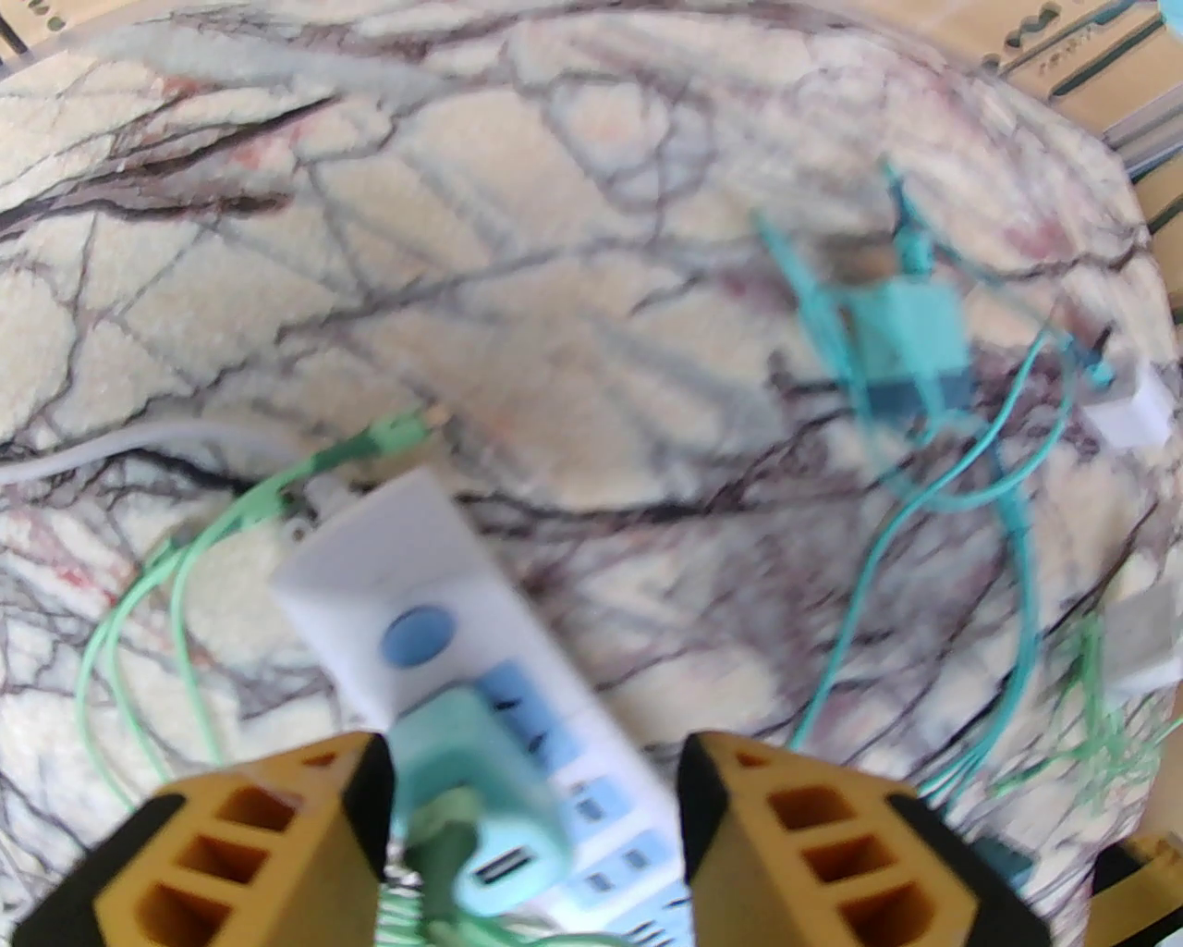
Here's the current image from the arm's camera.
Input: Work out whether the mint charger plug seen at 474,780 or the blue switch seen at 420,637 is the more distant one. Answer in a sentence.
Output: As for the mint charger plug seen at 474,780 and the blue switch seen at 420,637, the farther away is the blue switch.
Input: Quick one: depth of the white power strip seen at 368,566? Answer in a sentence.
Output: From where the picture was taken, the white power strip seen at 368,566 is about 145 millimeters away.
